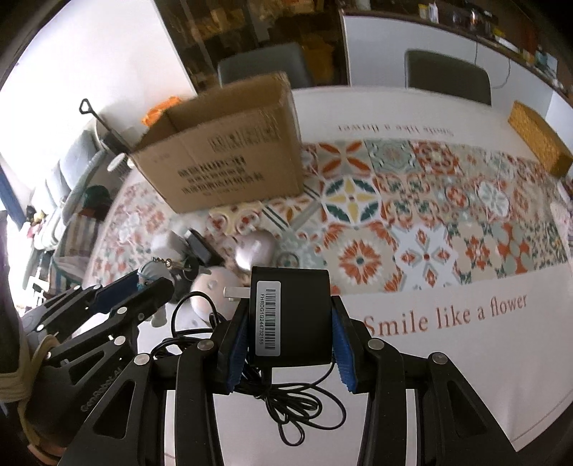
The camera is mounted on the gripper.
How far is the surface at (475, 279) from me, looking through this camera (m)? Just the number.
0.213
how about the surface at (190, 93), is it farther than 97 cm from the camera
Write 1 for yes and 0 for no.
1
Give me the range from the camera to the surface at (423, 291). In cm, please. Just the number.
22.7
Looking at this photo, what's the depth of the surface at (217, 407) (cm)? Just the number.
20.6
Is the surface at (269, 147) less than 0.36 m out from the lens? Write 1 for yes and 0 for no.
1
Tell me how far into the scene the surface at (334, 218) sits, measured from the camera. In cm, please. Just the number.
29.9
